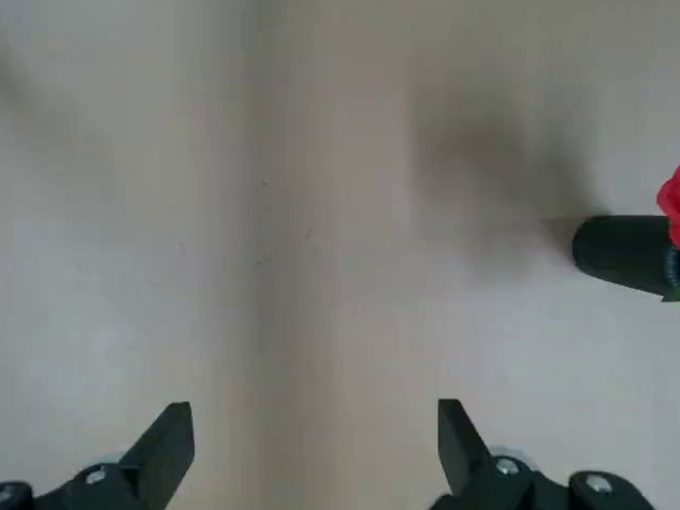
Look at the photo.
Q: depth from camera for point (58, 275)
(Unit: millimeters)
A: Approximately 638 millimeters.
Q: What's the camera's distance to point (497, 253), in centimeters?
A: 63.7 centimeters or so.
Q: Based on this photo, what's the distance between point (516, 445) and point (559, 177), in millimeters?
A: Close to 430 millimeters.
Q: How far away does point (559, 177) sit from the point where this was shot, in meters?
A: 0.625 meters from the camera.
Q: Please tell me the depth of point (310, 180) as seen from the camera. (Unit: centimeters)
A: Around 62.5 centimeters.
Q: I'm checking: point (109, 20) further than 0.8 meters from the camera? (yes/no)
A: no
